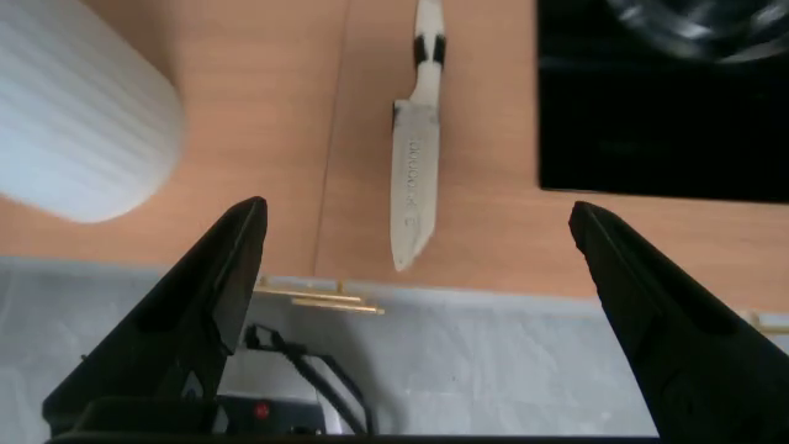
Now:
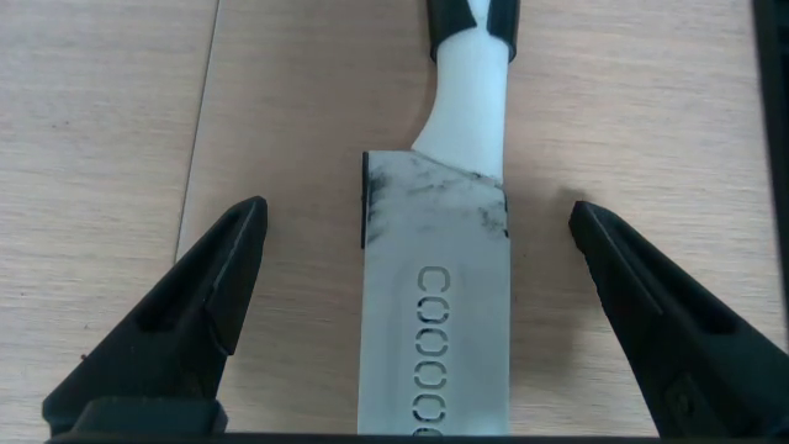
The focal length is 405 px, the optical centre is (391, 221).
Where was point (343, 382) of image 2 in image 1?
[384, 180]
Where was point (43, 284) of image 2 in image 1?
[279, 149]
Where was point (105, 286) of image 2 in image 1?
[301, 150]
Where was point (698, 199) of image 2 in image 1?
[517, 119]
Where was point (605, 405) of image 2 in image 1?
[477, 188]
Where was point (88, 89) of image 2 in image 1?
[288, 84]
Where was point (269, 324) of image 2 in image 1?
[359, 162]
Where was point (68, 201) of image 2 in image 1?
[285, 123]
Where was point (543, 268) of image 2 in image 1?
[457, 143]
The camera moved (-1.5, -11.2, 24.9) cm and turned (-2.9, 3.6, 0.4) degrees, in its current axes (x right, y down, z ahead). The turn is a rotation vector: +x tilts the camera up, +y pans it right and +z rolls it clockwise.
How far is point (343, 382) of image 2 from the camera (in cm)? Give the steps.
In image 1: (384, 180)
Lens distortion: small
With the camera's turn undone = (384, 180) rotated by (2.9, -3.6, -0.4) degrees = (358, 159)
Disparity in y = 159 - 382 = -223 px
Pixels from centre = 159 - 221 = -62 px
Depth = (focal length · move down - pixels from centre · move ahead) / disparity = (405 · (-11.2) - (-62) · 24.9) / (-223) = (-4536 - (-1543.8)) / (-223) = -2992.2 / (-223) = 13.4 cm
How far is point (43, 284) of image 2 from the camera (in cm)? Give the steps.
In image 1: (279, 149)
Lens distortion: small
With the camera's turn undone = (279, 149) rotated by (2.9, -3.6, -0.4) degrees = (249, 127)
Disparity in x = 249 - 43 = 206 px
Pixels from centre = 249 - 391 = -142 px
Depth = (focal length · move right - pixels from centre · move ahead) / disparity = (405 · (-1.5) - (-142) · 24.9) / 206 = (-607.5 - (-3535.8)) / 206 = 2928.3 / 206 = 14.2 cm
